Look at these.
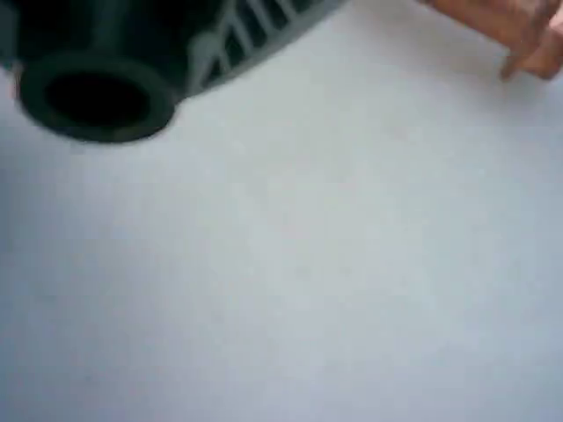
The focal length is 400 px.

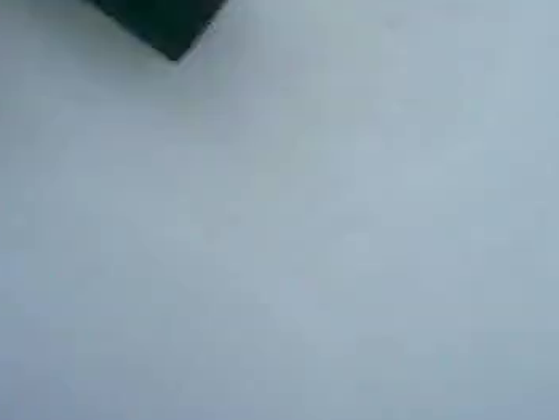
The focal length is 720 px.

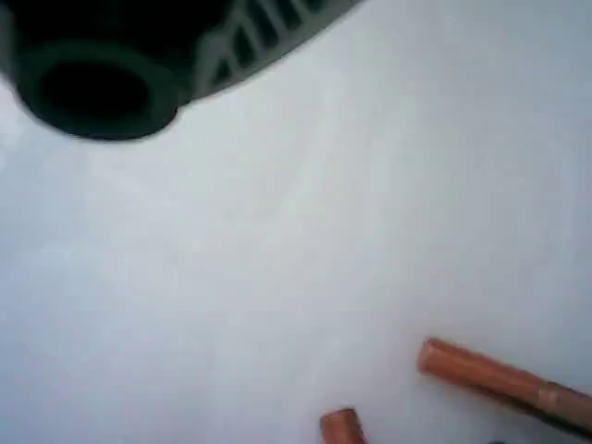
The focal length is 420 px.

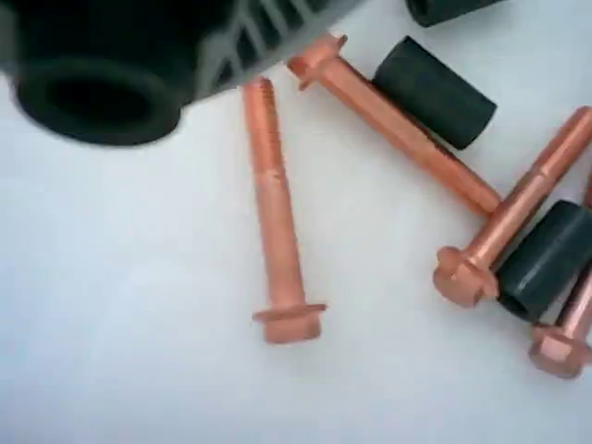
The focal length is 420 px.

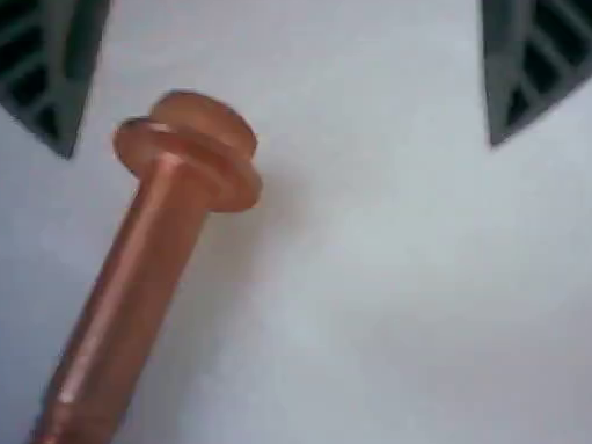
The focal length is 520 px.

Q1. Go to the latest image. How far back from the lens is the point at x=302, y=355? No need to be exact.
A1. It's about 20 cm away.

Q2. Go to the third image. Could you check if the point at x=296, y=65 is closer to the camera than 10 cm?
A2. no

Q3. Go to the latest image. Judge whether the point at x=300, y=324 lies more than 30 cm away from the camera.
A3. no

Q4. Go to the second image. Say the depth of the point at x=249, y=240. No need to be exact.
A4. Maybe 22 cm.

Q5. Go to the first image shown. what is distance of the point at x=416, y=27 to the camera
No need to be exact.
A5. Somewhere near 13 cm.

